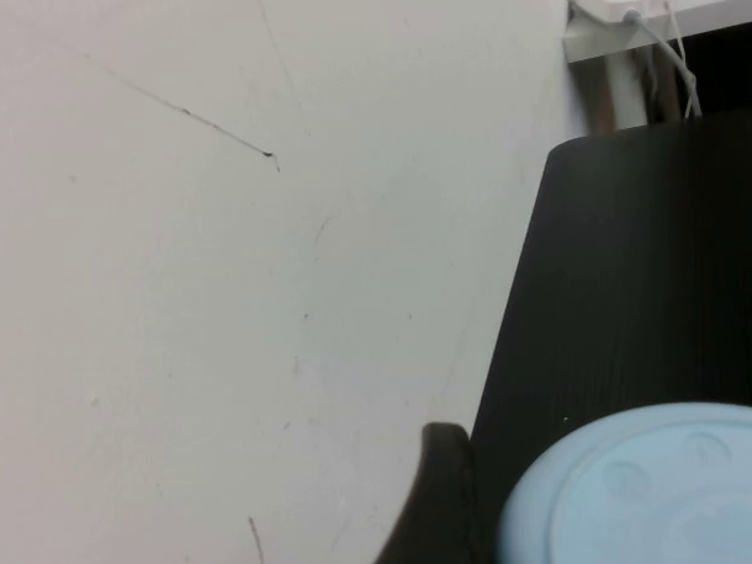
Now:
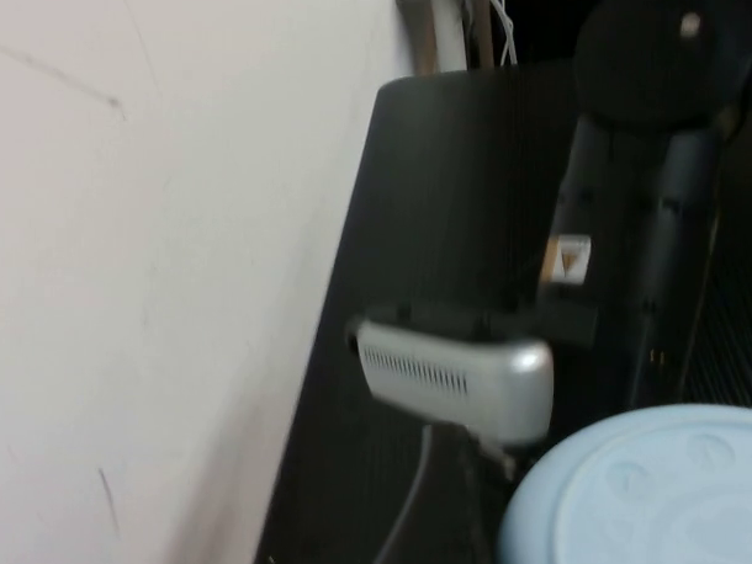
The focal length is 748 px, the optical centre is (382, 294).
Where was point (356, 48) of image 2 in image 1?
[524, 111]
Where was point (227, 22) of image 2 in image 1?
[385, 86]
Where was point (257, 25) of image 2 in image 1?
[416, 88]
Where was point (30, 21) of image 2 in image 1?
[190, 81]
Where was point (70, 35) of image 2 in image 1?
[229, 94]
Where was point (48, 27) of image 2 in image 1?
[208, 87]
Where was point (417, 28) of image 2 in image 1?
[592, 92]
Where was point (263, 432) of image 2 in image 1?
hidden
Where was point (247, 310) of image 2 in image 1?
[403, 363]
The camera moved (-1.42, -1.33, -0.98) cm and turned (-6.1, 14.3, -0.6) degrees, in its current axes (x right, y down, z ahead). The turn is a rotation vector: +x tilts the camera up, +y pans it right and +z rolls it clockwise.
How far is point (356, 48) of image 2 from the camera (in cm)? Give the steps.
Match in image 1: (524, 111)
Lens distortion: small
Corrected for the turn = (524, 111) rotated by (6.1, -14.3, 0.6) degrees = (339, 28)
Shift in y = 28 - 48 = -20 px
Pixels from centre = 28 - 294 = -266 px
Depth = (focal length · move down - pixels from centre · move ahead) / shift = (748 · (-1.33) - (-266) · (-0.98)) / (-20) = (-994.84 - 260.68) / (-20) = -1255.52 / (-20) = 62.8 cm
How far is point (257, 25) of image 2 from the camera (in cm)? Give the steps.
Match in image 1: (416, 88)
Lens distortion: small
Corrected for the turn = (416, 88) rotated by (6.1, -14.3, 0.6) degrees = (227, -7)
Shift in y = -7 - 25 = -32 px
Pixels from centre = -7 - 294 = -301 px
Depth = (focal length · move down - pixels from centre · move ahead) / shift = (748 · (-1.33) - (-301) · (-0.98)) / (-32) = (-994.84 - 294.98) / (-32) = -1289.82 / (-32) = 40.3 cm
